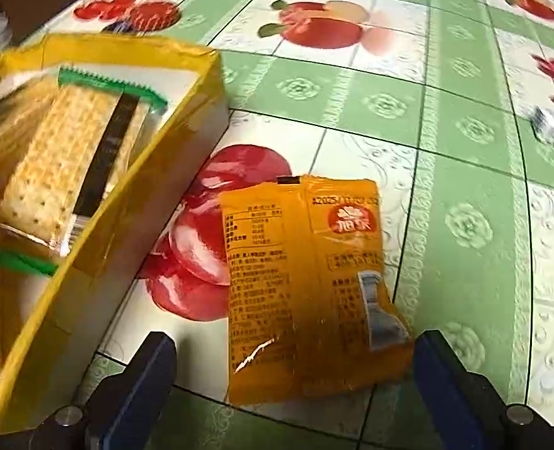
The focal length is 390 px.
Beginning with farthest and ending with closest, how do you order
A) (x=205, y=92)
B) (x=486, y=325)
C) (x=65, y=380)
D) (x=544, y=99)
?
(x=544, y=99), (x=205, y=92), (x=486, y=325), (x=65, y=380)

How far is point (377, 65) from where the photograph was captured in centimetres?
22.2

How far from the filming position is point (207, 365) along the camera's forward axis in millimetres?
126

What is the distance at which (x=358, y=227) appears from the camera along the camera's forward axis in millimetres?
143

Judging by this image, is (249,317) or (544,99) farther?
(544,99)

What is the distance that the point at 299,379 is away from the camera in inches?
4.53

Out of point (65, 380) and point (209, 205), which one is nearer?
point (65, 380)

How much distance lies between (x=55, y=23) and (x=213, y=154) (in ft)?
0.747

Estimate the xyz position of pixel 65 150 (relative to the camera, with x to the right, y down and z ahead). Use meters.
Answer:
(-0.088, -0.031, 0.142)

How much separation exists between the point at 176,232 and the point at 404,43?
0.202 meters

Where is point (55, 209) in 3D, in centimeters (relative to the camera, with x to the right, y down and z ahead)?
(-8.3, -0.6, 12.8)

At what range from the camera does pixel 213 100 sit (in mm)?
162

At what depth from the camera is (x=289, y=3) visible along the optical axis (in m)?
0.276

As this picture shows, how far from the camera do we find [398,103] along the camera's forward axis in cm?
20.0

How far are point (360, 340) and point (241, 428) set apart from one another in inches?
1.90

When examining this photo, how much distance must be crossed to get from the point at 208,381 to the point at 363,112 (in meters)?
0.151

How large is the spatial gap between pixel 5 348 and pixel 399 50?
275 millimetres

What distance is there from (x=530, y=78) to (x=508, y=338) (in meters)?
0.205

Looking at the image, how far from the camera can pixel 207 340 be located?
0.430 ft

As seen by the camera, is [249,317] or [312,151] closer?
[249,317]

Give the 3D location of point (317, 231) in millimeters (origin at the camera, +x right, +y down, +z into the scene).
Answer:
(15, 2, 142)

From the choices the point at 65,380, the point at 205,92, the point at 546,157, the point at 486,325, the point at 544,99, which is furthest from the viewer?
the point at 544,99

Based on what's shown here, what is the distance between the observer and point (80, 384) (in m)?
0.118
